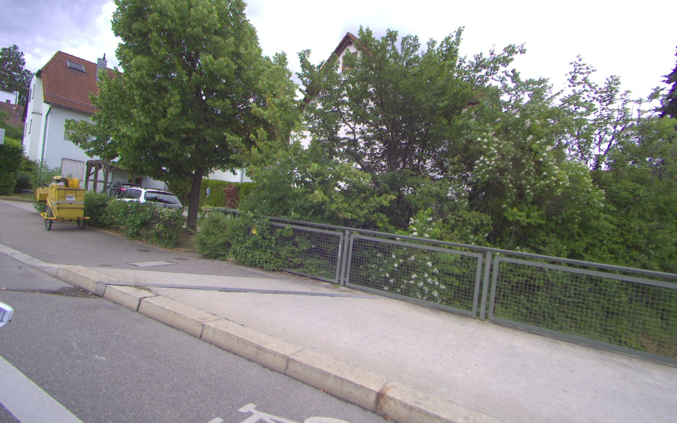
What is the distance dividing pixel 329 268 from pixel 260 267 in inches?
58.7

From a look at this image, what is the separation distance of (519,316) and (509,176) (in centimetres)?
326

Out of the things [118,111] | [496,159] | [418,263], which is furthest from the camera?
[118,111]

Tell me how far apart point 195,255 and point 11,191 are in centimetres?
1696

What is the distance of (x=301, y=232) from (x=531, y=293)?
20.0ft

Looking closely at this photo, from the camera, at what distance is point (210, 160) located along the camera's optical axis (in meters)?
12.0

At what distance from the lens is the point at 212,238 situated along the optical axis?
26.2 feet

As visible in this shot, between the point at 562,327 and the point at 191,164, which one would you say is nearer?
the point at 562,327

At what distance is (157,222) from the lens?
9.30 m

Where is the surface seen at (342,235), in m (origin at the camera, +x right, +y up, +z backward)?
(0.04, -0.27, -6.61)

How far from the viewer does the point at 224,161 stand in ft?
33.6

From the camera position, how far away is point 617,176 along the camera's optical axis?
9063mm

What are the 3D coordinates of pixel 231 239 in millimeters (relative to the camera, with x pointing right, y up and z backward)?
(-2503, -418, -8001)

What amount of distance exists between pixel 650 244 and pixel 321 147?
8756 millimetres

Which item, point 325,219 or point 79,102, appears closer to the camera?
point 325,219

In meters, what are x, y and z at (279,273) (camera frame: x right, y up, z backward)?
(-1.26, -1.05, -7.22)

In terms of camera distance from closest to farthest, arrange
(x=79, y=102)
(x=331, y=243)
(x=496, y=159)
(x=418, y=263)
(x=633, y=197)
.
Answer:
(x=418, y=263) < (x=496, y=159) < (x=331, y=243) < (x=633, y=197) < (x=79, y=102)

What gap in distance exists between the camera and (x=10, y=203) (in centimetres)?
1660

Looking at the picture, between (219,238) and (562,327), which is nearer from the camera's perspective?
(219,238)

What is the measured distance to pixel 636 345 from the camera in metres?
8.77

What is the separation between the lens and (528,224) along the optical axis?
775 cm

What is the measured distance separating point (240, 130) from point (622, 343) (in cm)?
1166

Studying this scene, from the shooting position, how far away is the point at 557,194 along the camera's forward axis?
7278 millimetres
